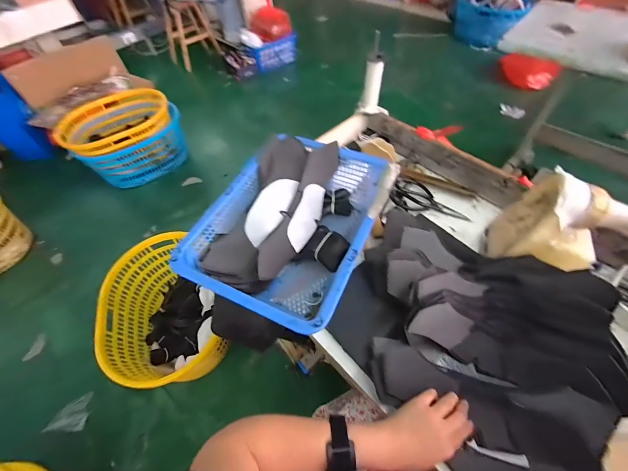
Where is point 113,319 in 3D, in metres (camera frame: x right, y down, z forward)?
(-0.795, 0.334, 1.140)

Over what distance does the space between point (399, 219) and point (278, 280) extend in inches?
10.97

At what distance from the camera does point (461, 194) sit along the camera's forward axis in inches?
28.25

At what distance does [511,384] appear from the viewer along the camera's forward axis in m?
0.460

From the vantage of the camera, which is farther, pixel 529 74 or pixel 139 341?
pixel 529 74

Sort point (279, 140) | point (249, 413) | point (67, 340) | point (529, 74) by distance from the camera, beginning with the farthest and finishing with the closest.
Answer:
point (529, 74) → point (67, 340) → point (249, 413) → point (279, 140)

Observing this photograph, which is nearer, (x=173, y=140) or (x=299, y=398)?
(x=299, y=398)

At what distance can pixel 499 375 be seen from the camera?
46.5cm

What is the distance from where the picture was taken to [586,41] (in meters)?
1.095

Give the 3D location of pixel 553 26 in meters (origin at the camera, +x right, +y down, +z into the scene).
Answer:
(1.037, -0.905, 1.246)

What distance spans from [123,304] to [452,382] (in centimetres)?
128.5

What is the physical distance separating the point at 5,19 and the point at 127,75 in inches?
25.76

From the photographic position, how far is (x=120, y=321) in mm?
1175

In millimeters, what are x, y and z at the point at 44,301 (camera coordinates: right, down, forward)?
(-1258, 309, 1340)

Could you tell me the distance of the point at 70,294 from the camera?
55.33 inches

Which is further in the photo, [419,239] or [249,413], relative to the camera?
[249,413]

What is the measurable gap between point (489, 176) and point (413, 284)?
408 mm

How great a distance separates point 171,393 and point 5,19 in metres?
2.219

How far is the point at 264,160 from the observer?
62.0 cm

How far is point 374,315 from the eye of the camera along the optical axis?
558 millimetres

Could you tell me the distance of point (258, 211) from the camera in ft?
1.841

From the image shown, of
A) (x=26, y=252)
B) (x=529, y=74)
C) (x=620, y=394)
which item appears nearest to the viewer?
(x=620, y=394)

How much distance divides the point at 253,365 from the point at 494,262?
3.568 feet
